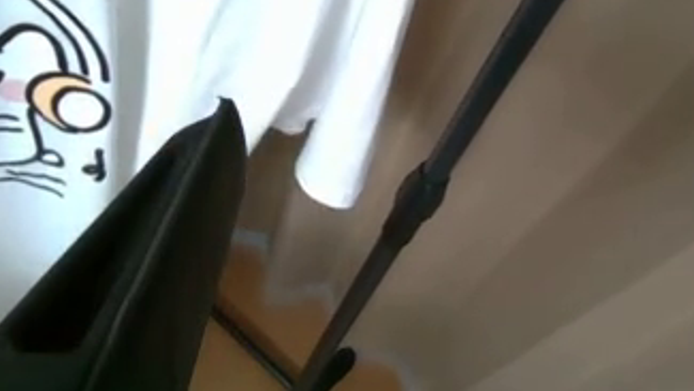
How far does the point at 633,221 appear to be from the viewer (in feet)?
2.073

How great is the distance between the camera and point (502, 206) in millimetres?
758

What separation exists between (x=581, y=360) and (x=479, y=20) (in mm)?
450

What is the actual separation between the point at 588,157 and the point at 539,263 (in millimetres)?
194

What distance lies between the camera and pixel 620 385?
0.809 meters

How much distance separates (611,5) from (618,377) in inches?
19.11

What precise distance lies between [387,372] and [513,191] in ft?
2.055

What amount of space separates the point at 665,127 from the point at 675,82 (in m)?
0.047

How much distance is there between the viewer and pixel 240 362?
1204 mm

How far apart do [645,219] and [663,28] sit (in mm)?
204

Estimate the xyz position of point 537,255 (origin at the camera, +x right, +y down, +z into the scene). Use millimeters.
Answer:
(217, 69, 775)

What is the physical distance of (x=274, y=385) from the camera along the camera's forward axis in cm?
119.7

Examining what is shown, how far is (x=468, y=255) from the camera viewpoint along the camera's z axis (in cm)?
86.3

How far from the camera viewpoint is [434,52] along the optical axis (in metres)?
0.702

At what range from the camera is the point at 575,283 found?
2.474 ft

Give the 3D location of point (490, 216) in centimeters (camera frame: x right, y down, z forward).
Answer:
(16.6, 2.5, 79.0)

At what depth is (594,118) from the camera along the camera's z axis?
1.941 ft

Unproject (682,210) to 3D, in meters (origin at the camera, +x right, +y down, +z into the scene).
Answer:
(0.296, 0.014, 0.578)
